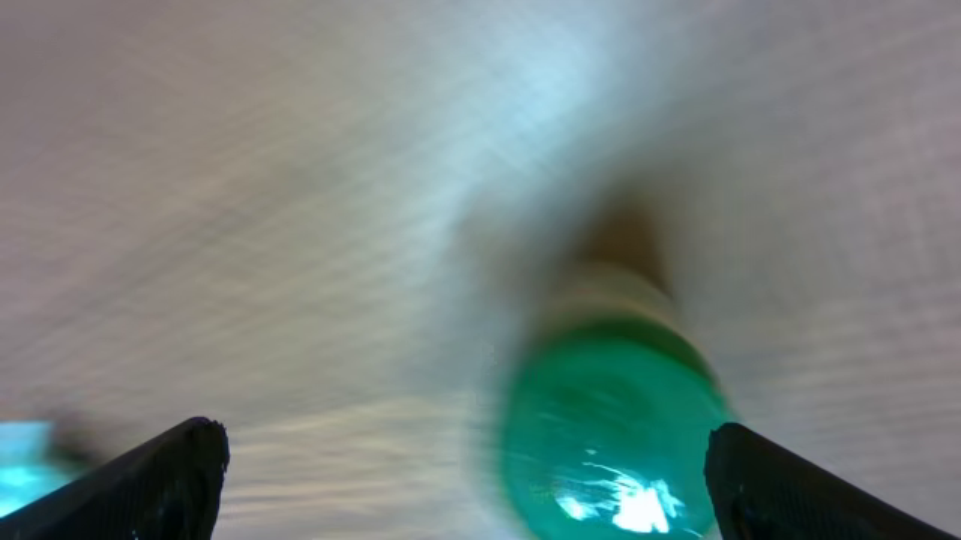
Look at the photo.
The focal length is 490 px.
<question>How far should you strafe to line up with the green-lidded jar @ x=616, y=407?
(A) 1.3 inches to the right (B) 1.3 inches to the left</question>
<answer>A</answer>
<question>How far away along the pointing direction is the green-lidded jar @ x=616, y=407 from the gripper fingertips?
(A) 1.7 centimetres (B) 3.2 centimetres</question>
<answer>A</answer>
